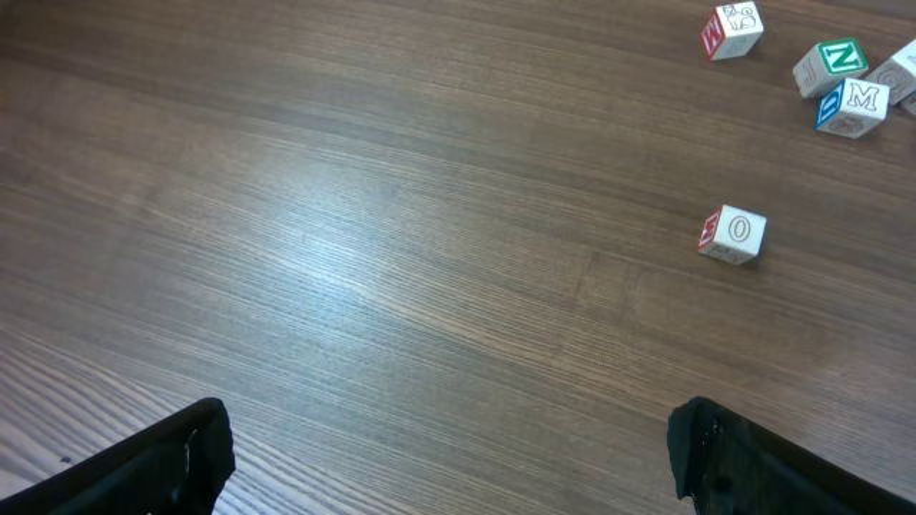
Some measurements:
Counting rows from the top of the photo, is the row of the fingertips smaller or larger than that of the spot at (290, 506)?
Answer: The row number is smaller for the fingertips.
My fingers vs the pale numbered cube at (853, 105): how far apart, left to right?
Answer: Something like 11.9 in right.
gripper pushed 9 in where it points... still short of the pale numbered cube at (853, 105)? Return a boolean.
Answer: True
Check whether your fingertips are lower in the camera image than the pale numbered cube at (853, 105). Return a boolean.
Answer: True.
